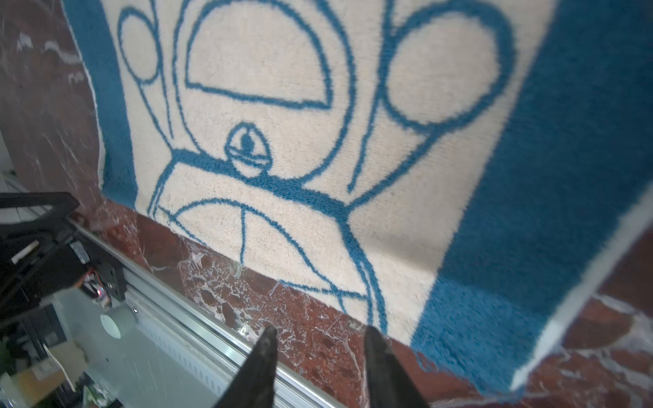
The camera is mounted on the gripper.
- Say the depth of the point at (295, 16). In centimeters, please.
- Close to 10.6 centimetres.
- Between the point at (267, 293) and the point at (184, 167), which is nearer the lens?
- Going with the point at (184, 167).
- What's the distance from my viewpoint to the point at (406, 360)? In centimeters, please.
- It's about 16.2 centimetres away.
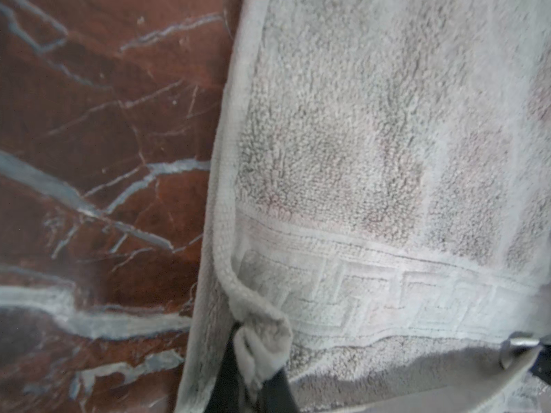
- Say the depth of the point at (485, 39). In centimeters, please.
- Close to 11.4 centimetres.
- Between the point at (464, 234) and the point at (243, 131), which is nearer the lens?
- Going with the point at (243, 131).
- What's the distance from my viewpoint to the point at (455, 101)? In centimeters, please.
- It's about 11.1 centimetres away.
